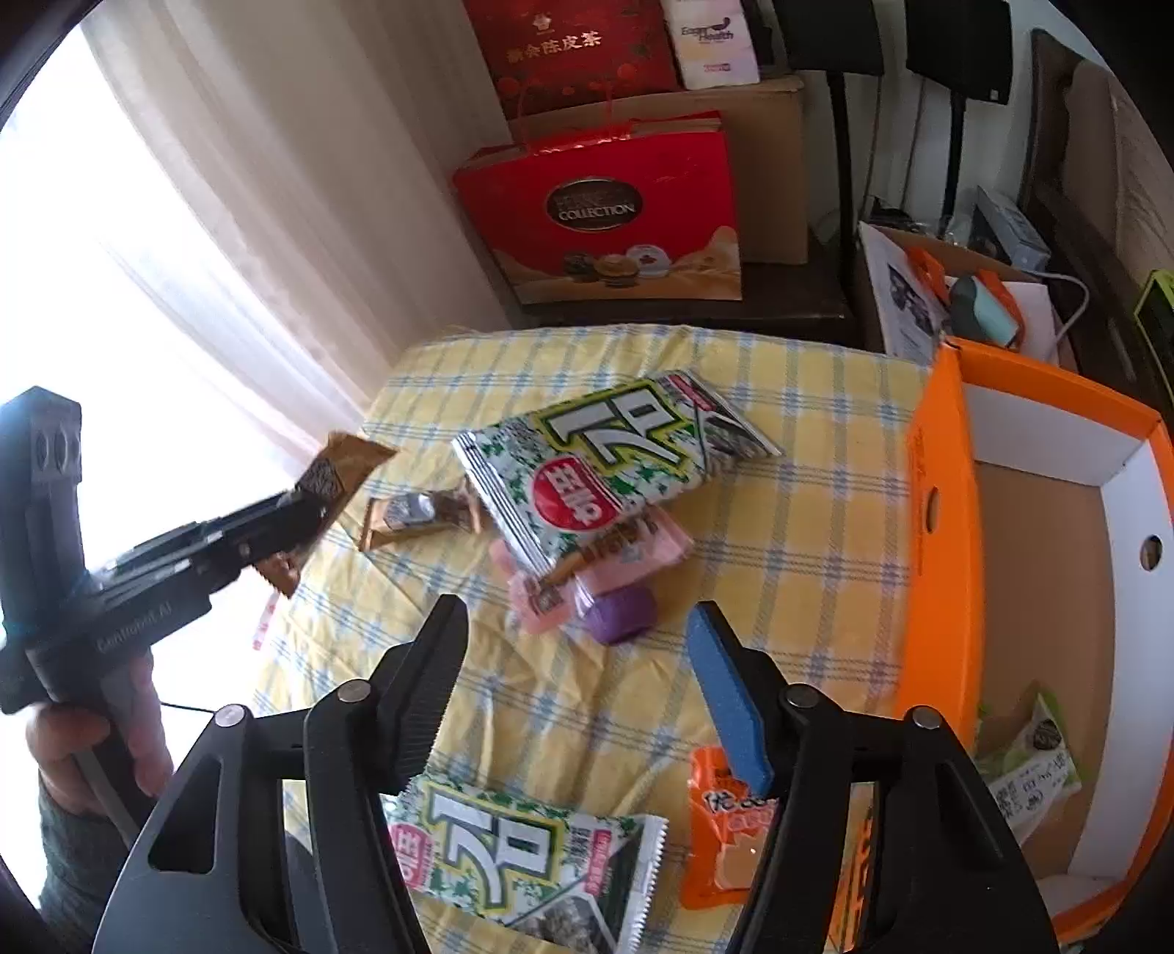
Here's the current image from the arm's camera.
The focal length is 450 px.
- What's the depth of the gold beef snack packet near (348, 459) in this frame? Round it. Don't use digits.
- nineteen centimetres
- I'm curious how wide the purple ball is. Round it. Don't use digits.
- three centimetres
- Compare the red gift box near (625, 210) with the orange packet near (727, 823): which one is closer to the camera?
- the orange packet
- How far apart are the orange packet near (727, 823) and the purple ball near (621, 614) in real space, point to point? Round it. Don't use digits.
- ten centimetres
